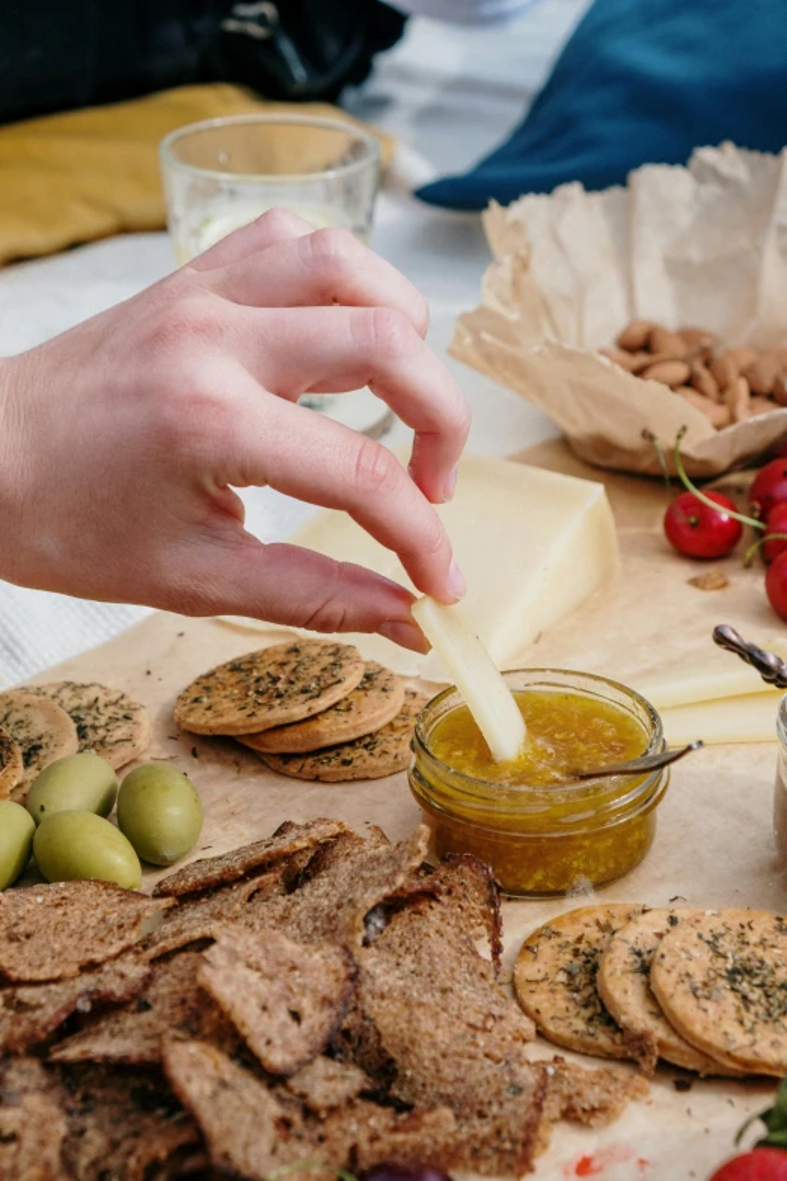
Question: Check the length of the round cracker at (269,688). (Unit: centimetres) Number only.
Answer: 5.7

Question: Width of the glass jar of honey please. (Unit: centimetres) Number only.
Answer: 6.7

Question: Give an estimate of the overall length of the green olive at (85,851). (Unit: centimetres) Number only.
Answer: 2.9

